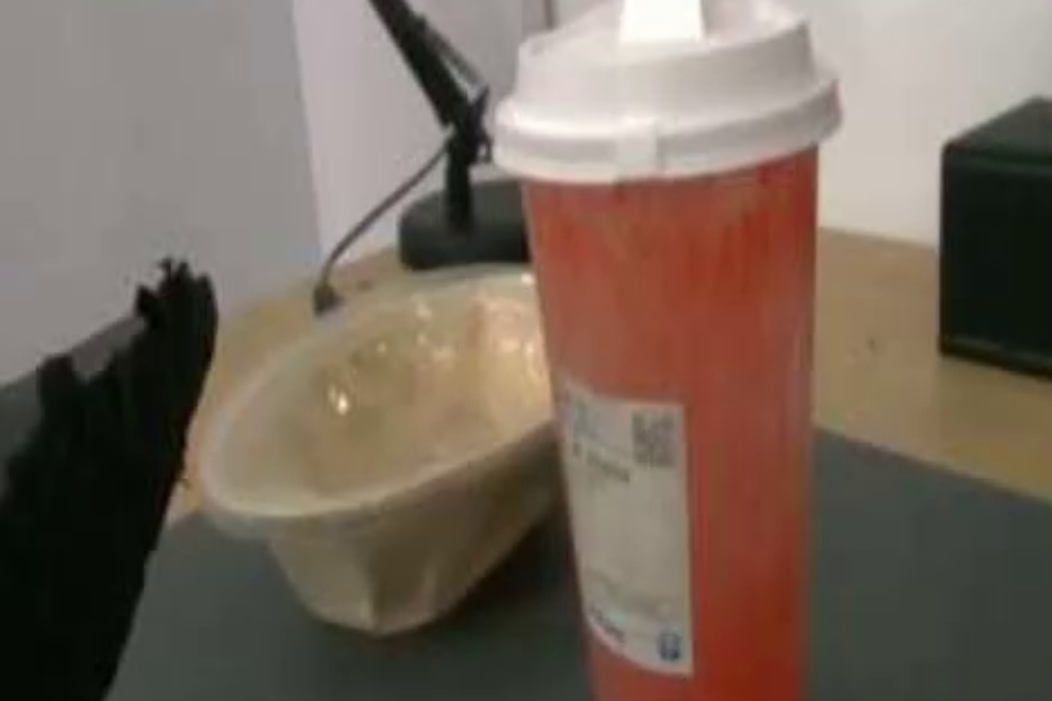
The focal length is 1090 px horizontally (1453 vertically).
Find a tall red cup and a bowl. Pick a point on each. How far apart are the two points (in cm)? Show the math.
Tall red cup: at (661, 156), depth ≈ 24.6 cm
Bowl: at (385, 448), depth ≈ 51.7 cm
Difference in the image plane ≈ 13.3 cm
Depth difference = 51.7 - 24.6 = 27.1 cm
Total distance = sqrt(difference in the image plane^2 + depth difference^2) = sqrt(13.3^2 + 27.1^2) = 30.2 cm
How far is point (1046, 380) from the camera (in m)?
0.597
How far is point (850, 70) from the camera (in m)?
0.828
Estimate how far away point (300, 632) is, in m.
0.470
